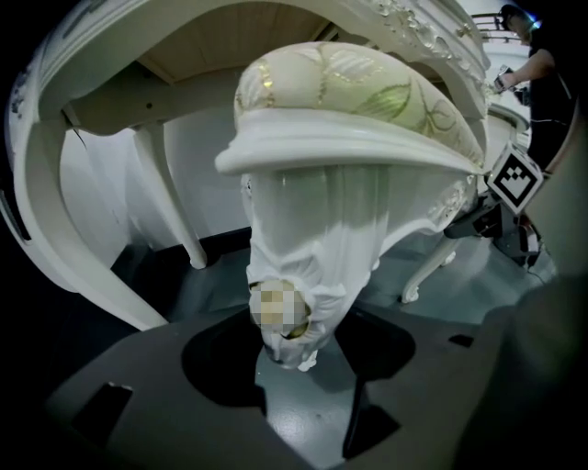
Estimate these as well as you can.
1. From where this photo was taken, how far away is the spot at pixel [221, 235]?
57.9 cm.
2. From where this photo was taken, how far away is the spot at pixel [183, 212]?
41.5 cm.
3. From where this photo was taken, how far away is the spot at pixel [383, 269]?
47.7 cm.
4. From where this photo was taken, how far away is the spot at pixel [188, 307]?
39.6 cm.
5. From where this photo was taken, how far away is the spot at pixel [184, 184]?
40.4 cm.
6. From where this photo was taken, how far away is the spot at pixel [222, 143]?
37.2 cm.
